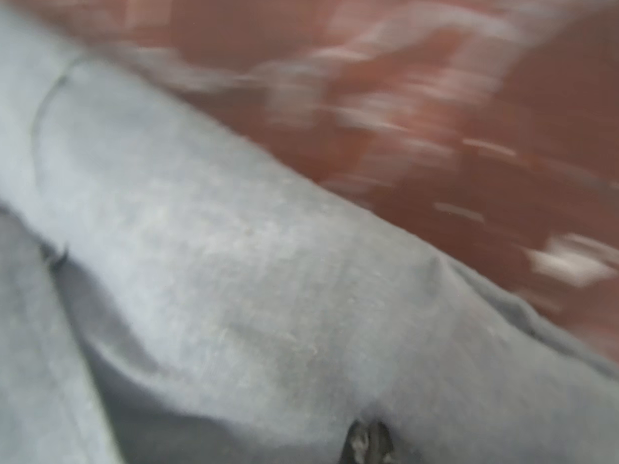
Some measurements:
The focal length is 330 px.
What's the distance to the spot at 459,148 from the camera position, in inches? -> approximately 3.7 in
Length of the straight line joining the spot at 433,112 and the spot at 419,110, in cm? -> approximately 0.4 cm
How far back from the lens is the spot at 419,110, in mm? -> approximately 97 mm
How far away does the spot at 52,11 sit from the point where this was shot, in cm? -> approximately 12.8 cm
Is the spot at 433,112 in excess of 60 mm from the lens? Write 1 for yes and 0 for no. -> 1
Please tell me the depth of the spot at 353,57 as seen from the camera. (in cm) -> approximately 10.3 cm
